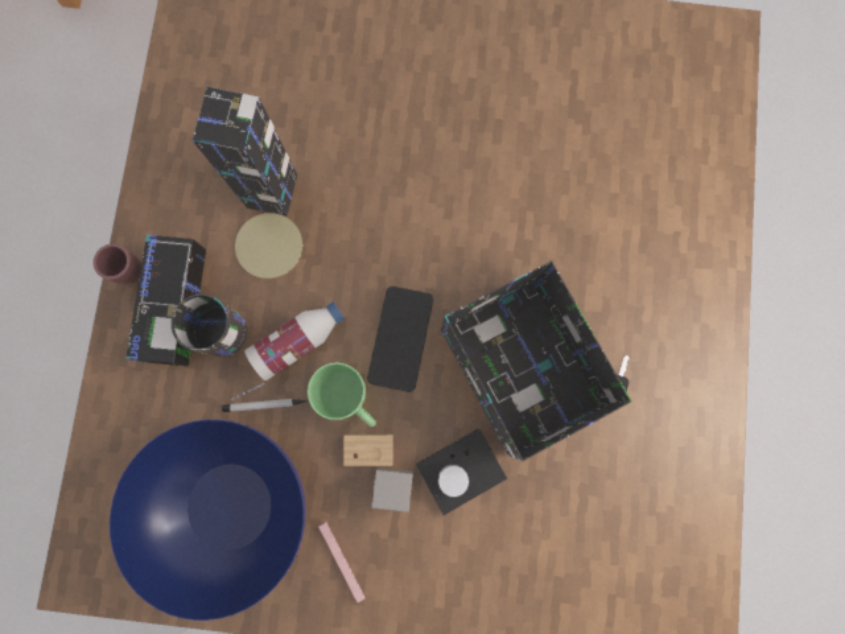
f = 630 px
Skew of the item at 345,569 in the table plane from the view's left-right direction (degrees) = 61
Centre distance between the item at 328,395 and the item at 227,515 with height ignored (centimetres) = 21.7
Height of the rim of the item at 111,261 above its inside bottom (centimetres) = 5.6
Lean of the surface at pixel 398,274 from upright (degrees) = 90
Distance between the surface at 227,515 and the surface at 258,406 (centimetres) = 15.3
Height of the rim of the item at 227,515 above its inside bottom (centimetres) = 9.4
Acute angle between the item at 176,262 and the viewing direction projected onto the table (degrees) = 3
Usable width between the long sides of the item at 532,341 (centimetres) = 14.9
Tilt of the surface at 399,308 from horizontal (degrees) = 0
